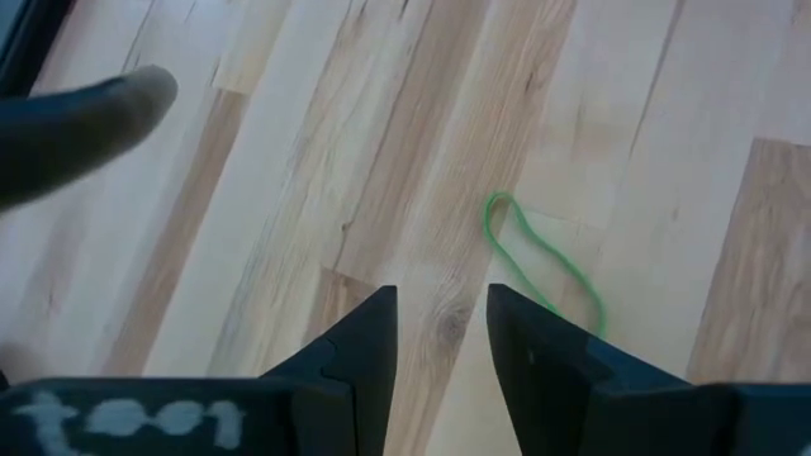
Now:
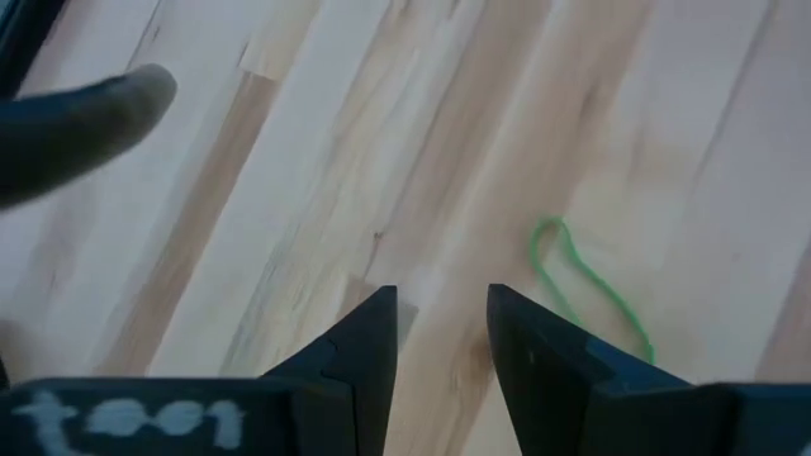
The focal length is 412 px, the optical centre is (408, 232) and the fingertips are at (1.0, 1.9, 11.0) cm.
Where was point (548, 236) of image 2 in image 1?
[500, 211]
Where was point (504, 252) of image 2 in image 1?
[462, 231]
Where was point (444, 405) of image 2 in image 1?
[416, 380]
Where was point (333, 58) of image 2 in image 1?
[297, 69]
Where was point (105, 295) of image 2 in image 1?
[98, 310]
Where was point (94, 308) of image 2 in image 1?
[89, 322]
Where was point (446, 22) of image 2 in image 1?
[397, 25]
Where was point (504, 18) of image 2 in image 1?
[449, 16]
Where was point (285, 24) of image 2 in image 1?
[252, 42]
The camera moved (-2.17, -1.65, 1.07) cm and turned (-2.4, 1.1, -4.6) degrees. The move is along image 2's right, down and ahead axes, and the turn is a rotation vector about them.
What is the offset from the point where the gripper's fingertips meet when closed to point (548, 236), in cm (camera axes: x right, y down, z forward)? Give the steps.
Same point in image 1: (500, 211)
Lens distortion: small
Corrected for the turn = (500, 211) rotated by (2.4, -1.1, 4.6) degrees = (494, 201)
Shift in x = 494 - 548 = -54 px
Pixels from centre = 494 - 408 = 86 px
Depth = (focal length × move right - pixels from centre × move ahead) / shift = (412 × (-2.17) - 86 × 1.07) / (-54) = (-894.04 - 92.02) / (-54) = -986.06 / (-54) = 18.3 cm
Right of the camera = (x - centre x) × depth / focal length = (548 - 408) × 18.3 / 412 = 6.2 cm
Down from the camera = (y - centre y) × depth / focal length = (236 - 232) × 18.3 / 412 = 0.2 cm
From the fingertips = (right, down, depth) - fingertips = (6.2, 0.2, 18.3) - (1.0, 1.9, 11.0) = (5.2, -1.7, 7.3) cm
Would closing now pinch that exact spot? no
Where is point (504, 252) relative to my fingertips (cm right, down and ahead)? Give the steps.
Same point in image 1: (462, 231)
Lens distortion: small
Corrected for the turn = (462, 231) rotated by (2.4, -1.1, 4.6) degrees = (455, 218)
Shift in x = 455 - 504 = -49 px
Pixels from centre = 455 - 408 = 47 px
Depth = (focal length × move right - pixels from centre × move ahead) / shift = (412 × (-2.17) - 47 × 1.07) / (-49) = (-894.04 - 50.29) / (-49) = -944.33 / (-49) = 19.3 cm
Right of the camera = (x - centre x) × depth / focal length = (504 - 408) × 19.3 / 412 = 4.5 cm
Down from the camera = (y - centre y) × depth / focal length = (252 - 232) × 19.3 / 412 = 0.9 cm
From the fingertips = (right, down, depth) - fingertips = (4.5, 0.9, 19.3) - (1.0, 1.9, 11.0) = (3.5, -1.0, 8.3) cm
Would closing now pinch that exact spot? no
